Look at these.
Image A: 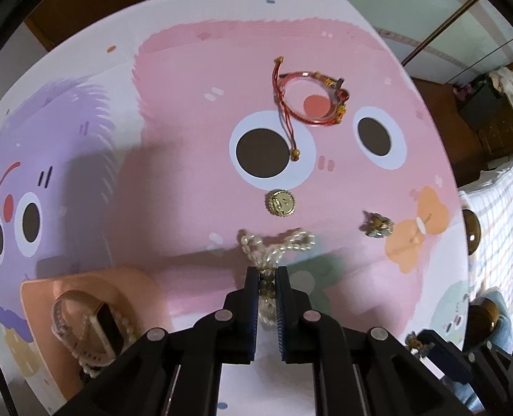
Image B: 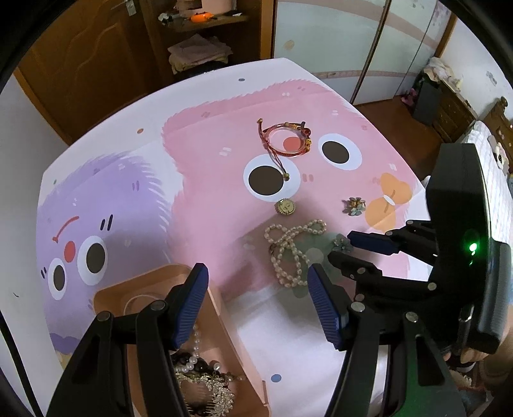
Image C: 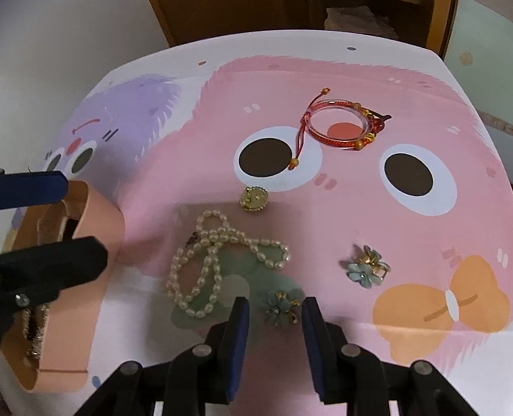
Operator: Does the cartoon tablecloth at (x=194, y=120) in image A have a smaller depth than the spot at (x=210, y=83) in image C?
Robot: Yes
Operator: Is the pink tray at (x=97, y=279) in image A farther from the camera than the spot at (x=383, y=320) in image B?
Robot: Yes
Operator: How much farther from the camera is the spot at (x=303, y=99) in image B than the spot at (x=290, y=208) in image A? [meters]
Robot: 0.140 m
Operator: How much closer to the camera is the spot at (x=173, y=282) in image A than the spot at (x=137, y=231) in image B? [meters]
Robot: 0.063 m
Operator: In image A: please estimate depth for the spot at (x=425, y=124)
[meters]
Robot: 0.196 m
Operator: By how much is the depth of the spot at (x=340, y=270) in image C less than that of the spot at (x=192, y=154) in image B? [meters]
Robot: 0.114 m
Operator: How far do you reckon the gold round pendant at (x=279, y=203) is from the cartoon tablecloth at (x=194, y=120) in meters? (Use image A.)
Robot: 0.096 m
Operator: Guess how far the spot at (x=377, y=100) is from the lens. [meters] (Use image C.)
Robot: 0.209 m
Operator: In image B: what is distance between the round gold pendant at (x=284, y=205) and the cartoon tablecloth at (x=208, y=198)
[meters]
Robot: 0.087 m
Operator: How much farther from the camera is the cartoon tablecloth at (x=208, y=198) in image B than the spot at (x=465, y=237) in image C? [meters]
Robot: 0.099 m
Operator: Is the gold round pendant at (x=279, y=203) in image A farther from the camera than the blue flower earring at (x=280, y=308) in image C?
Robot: Yes
